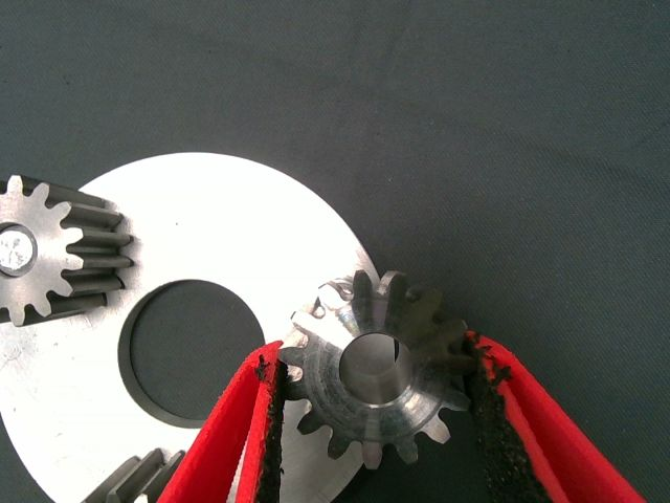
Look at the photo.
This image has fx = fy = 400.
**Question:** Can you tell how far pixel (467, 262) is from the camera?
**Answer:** 15 cm

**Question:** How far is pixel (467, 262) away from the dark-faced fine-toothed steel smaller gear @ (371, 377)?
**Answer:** 8 cm

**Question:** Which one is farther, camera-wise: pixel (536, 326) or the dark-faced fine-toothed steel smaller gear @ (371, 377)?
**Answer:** Pixel (536, 326)

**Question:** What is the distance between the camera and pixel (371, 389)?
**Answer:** 9 cm

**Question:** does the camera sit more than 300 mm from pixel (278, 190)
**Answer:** Nope

